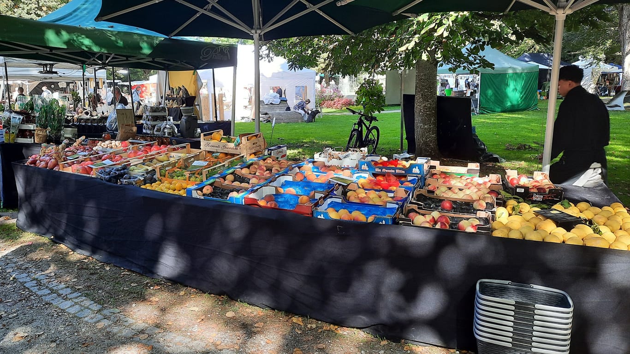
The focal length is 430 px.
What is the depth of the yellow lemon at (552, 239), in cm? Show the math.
Edge pixels: (543, 238), (562, 240)
Physical size ≈ 11.4 cm
Size in the image = √((562 - 543)² + (240 - 238)²) = 19 px
Depth = focal length × physical size / size in the image = 430 × 11.4 / 19 = 258.0 cm
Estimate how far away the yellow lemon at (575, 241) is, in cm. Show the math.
Edge pixels: (564, 241), (583, 243)
Physical size ≈ 11.2 cm
Size in the image = √((583 - 564)² + (243 - 241)²) = 19 px
Depth = focal length × physical size / size in the image = 430 × 11.2 / 19 = 253.5 cm
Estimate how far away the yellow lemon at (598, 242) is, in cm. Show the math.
Edge pixels: (584, 240), (610, 243)
Physical size ≈ 15.3 cm
Size in the image = √((610 - 584)² + (243 - 240)²) = 26 px
Depth = focal length × physical size / size in the image = 430 × 15.3 / 26 = 253.0 cm
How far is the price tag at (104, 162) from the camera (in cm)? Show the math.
Edge pixels: (93, 166), (115, 162)
Physical size ≈ 26.5 cm
Size in the image = √((115 - 93)² + (166 - 162)²) = 22 px
Depth = focal length × physical size / size in the image = 430 × 26.5 / 22 = 518.0 cm
